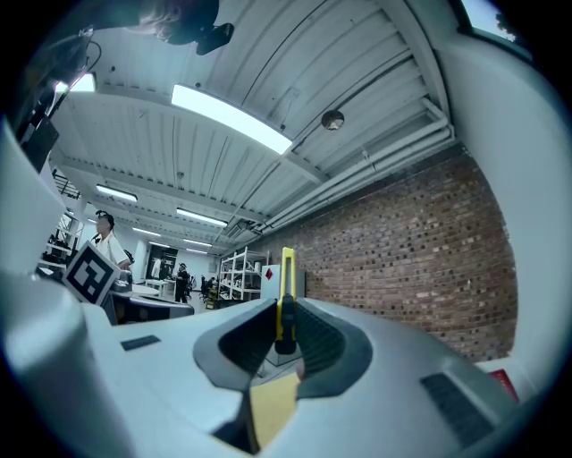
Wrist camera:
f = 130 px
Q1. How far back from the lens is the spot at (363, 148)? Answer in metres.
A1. 1.463 metres

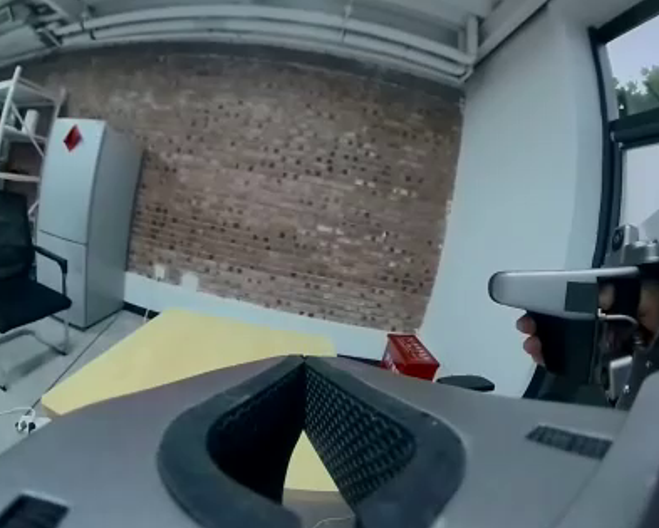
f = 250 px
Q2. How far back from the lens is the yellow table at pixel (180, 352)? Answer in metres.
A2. 0.580 metres

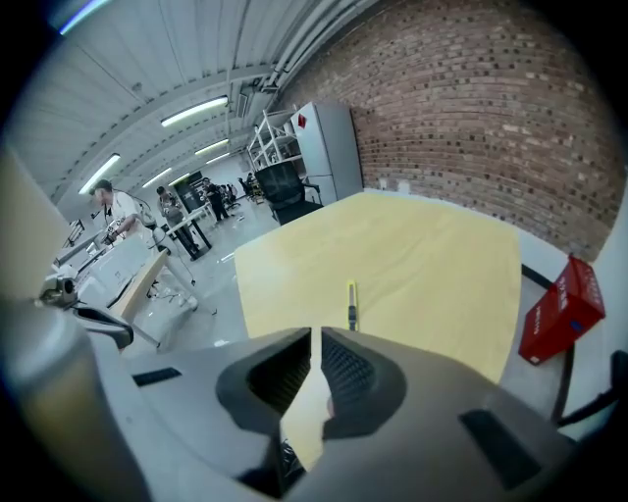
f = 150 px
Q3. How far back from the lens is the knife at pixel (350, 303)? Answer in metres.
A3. 0.195 metres

